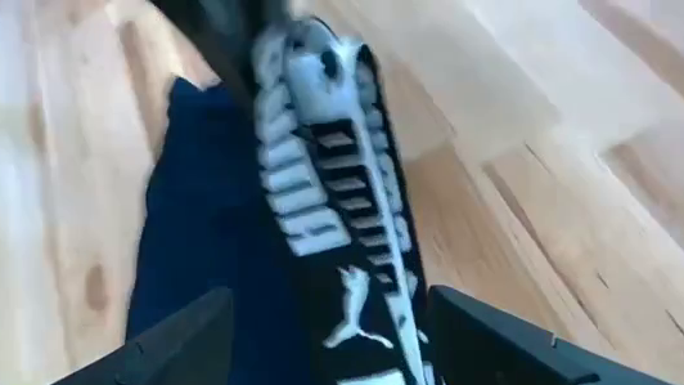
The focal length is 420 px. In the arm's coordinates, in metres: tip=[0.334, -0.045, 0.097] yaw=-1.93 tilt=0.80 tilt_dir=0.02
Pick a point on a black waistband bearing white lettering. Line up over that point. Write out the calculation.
Black waistband bearing white lettering: pixel (360, 245)
Spot straight below the gripper: (365, 327)
Gap right in the image: about 0.003 m
Gap up in the image: about 0.024 m
Image right, in the arm's axes = (cos(yaw), sin(yaw)) = (cos(-1.93), sin(-1.93)) = (-0.352, -0.936)
Image up, in the arm's axes = (-sin(yaw), cos(yaw)) = (0.936, -0.352)
Move = gap right * image right + gap up * image up = 0.003 * (-0.352, -0.936) + 0.024 * (0.936, -0.352) = (0.021, -0.011) m
Goal = tip + move = (0.334, -0.045) + (0.021, -0.011) = (0.355, -0.056) m
Distance to move = sqrt(0.021^2 + (-0.011)^2) = 0.024 m
Lined up before moving (within 0.02 m)? 0.024 >= 0.02, so no
